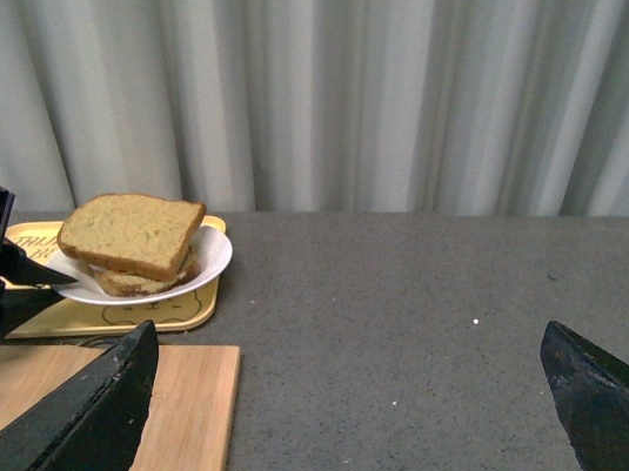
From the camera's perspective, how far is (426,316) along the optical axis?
19.86 inches

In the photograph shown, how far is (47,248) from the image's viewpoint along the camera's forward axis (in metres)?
0.61

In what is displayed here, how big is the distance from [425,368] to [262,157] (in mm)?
401

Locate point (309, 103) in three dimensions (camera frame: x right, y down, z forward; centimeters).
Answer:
(-0.7, -18.0, 63.7)

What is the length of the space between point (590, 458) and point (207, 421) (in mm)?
322

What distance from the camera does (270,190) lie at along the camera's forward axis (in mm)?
733

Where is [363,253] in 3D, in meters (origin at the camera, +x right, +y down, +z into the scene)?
(0.063, 0.023, 0.609)

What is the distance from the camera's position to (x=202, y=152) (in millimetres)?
668

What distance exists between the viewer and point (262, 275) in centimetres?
56.3

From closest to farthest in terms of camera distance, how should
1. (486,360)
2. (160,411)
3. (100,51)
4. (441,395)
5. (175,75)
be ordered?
(160,411), (441,395), (486,360), (100,51), (175,75)

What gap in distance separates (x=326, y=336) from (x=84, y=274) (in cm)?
26.4

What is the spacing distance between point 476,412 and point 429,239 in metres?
0.28

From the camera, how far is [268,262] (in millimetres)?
589

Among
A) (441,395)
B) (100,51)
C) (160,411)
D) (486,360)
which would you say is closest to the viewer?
(160,411)

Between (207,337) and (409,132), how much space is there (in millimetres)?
390

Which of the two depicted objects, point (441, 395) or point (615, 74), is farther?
point (615, 74)

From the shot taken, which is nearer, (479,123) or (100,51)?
(100,51)

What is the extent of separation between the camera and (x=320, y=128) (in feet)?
2.16

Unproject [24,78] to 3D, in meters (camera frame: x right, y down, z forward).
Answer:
(-0.375, -0.203, 0.586)

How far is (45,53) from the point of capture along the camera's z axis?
0.59 m

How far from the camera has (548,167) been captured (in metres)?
0.68

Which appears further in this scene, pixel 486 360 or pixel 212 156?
pixel 212 156

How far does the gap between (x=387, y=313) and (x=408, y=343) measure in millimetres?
47
